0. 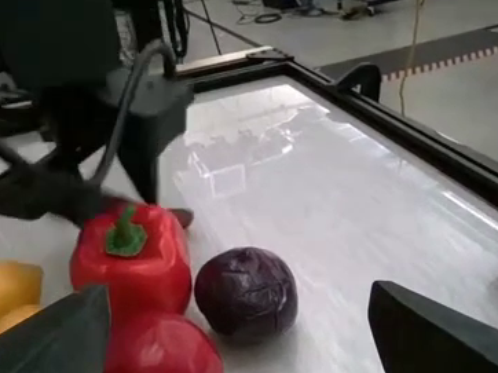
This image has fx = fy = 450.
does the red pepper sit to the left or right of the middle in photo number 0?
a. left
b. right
a. left
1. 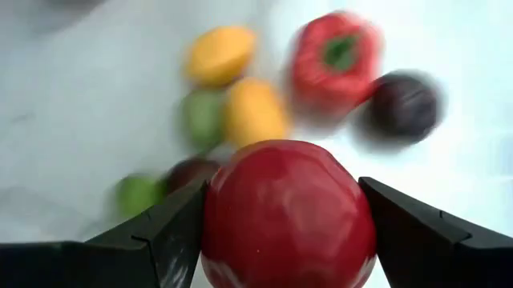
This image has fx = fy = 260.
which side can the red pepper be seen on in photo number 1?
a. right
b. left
a. right
